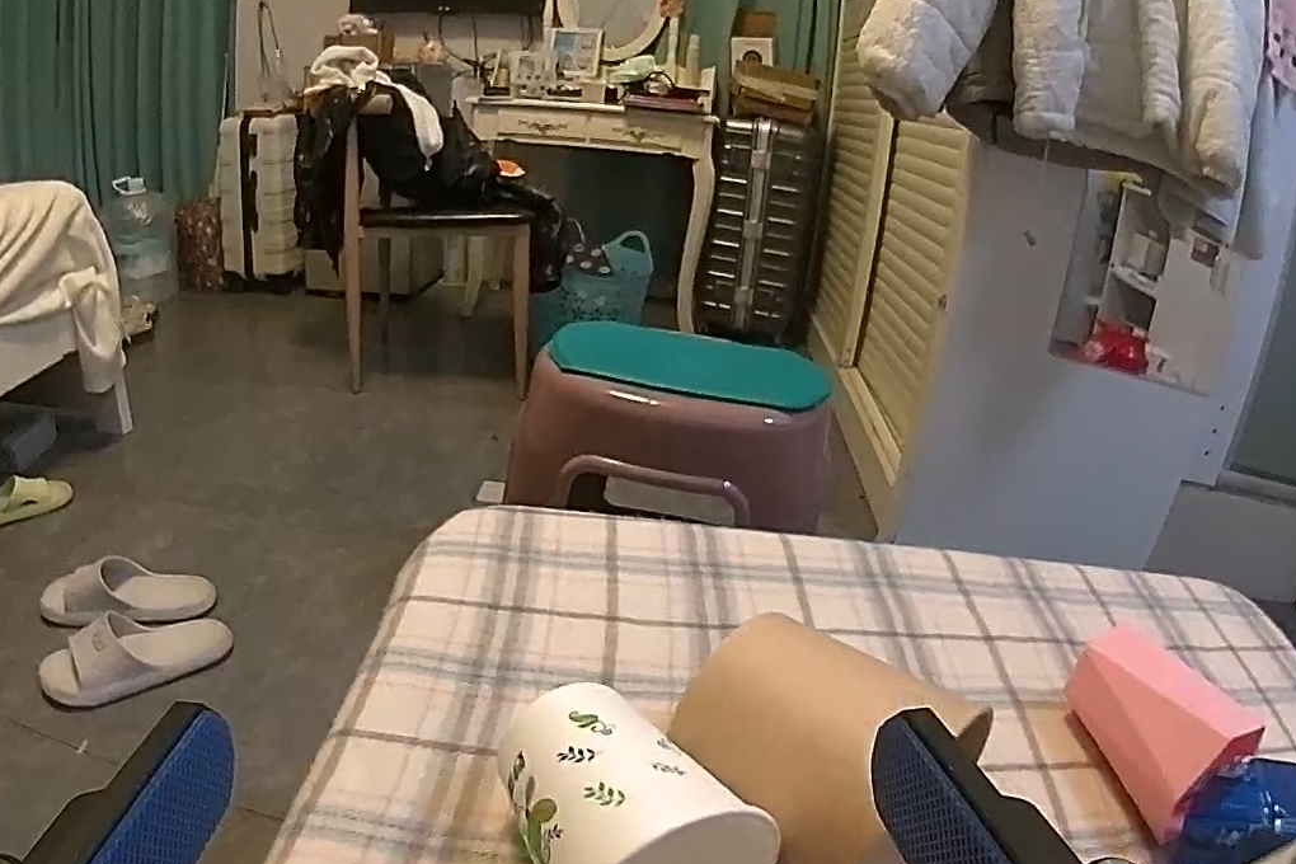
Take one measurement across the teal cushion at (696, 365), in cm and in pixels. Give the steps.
Real size ≈ 30.2 cm
Edges: (551, 341), (829, 388)
Apparent size = sqrt((829 - 551)^2 + (388 - 341)^2) = 282 px
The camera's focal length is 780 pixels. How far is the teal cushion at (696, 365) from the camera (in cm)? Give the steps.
Distance = focal length * real size / apparent size = 780 * 30.2 / 282 = 83.5 cm
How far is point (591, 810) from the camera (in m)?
0.201
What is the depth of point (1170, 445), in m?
1.112
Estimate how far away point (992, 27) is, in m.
0.767
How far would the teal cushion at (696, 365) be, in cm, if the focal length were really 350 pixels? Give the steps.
Distance = focal length * real size / apparent size = 350 * 30.2 / 282 = 37.5 cm
